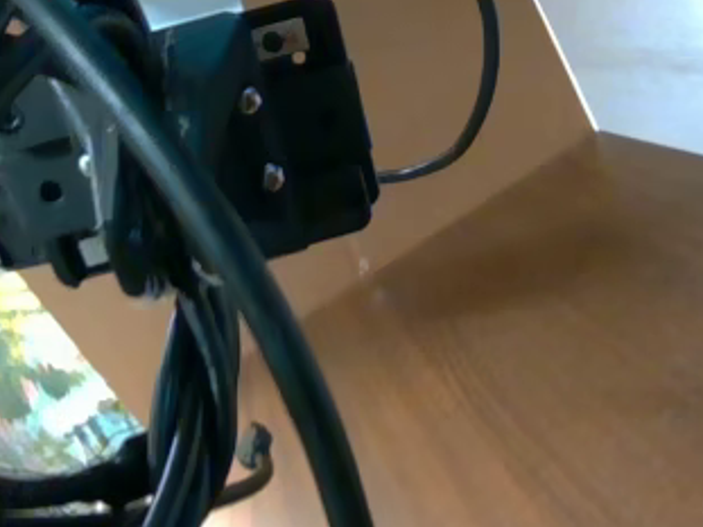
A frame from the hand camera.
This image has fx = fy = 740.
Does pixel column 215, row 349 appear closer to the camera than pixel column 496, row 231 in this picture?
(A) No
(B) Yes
(B)
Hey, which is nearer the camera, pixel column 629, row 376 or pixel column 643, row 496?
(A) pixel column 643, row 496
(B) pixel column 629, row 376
(A)
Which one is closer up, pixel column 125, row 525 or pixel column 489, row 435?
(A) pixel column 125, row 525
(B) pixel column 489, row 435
(A)
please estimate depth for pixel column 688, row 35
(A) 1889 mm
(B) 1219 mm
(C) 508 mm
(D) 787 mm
(D)
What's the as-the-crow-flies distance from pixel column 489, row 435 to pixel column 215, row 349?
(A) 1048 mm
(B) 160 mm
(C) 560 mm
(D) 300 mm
(C)
